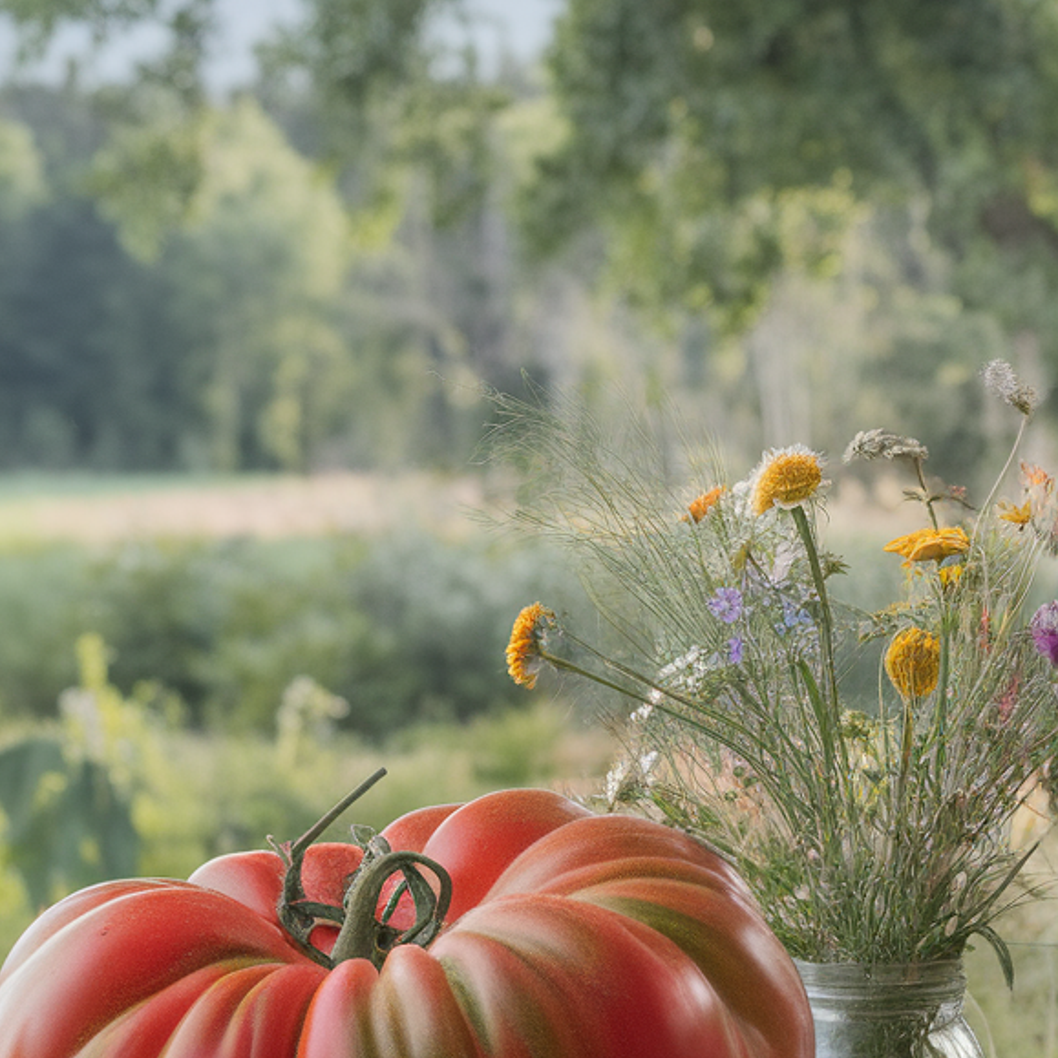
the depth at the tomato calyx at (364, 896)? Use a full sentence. The distance between the lens and the tomato calyx at (364, 896) is 1481 millimeters.
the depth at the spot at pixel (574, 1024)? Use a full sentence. The distance between the lens and the spot at pixel (574, 1024) is 1404 millimeters.
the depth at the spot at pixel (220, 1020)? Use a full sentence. The distance between the lens and the spot at pixel (220, 1020) is 1429 millimeters.
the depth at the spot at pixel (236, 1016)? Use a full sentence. The distance between the lens and the spot at pixel (236, 1016) is 1430 millimeters.
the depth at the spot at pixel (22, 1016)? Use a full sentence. The distance between the lens and the spot at pixel (22, 1016) is 1466 millimeters.
